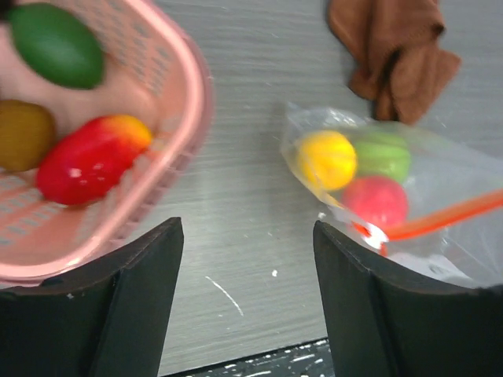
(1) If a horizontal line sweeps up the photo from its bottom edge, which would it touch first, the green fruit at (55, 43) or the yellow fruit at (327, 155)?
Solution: the yellow fruit
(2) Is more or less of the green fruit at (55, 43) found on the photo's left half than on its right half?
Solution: more
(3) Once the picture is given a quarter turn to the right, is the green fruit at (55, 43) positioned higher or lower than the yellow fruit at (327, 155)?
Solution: higher
